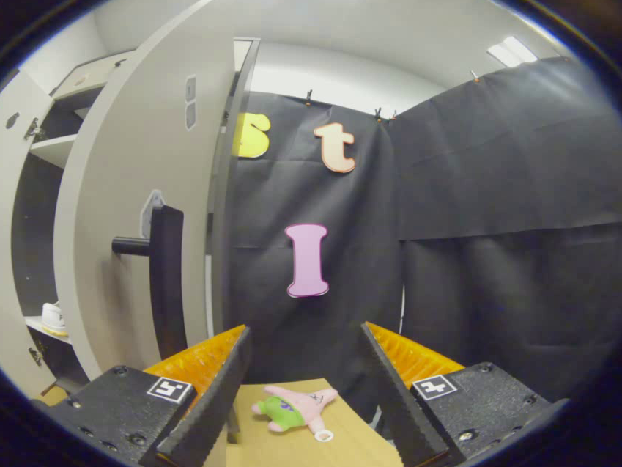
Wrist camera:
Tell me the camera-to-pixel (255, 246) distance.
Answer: 74.6 cm.
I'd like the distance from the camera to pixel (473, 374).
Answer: 6.5 cm.
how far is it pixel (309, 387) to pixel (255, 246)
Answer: 61.8 cm.
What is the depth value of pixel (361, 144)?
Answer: 88.6 cm.
